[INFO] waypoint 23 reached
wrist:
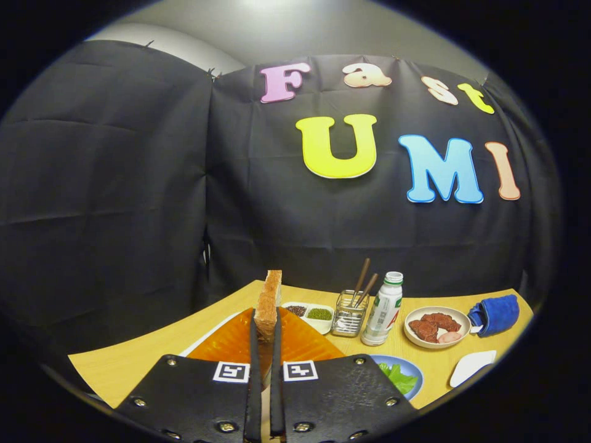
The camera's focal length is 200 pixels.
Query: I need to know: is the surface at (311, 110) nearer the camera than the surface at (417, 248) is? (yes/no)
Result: No
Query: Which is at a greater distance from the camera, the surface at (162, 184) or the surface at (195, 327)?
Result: The surface at (162, 184)
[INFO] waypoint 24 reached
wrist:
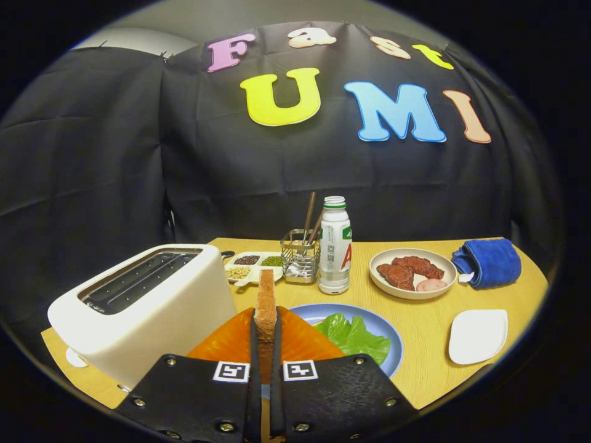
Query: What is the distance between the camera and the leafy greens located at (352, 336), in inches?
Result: About 8.9 inches
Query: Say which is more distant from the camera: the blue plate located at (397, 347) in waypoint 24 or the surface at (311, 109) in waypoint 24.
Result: The surface at (311, 109) in waypoint 24
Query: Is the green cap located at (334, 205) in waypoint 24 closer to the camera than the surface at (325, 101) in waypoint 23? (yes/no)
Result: Yes
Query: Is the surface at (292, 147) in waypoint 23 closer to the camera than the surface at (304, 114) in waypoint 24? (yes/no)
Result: No
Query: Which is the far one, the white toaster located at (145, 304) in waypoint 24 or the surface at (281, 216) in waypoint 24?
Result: The surface at (281, 216) in waypoint 24
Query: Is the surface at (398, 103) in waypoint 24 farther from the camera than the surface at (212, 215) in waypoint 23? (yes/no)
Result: No
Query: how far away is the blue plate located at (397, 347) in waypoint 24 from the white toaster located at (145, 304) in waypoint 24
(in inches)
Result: About 11.3 inches
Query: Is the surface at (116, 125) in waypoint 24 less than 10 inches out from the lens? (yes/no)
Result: No
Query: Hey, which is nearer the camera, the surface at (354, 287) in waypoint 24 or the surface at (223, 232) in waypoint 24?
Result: The surface at (354, 287) in waypoint 24
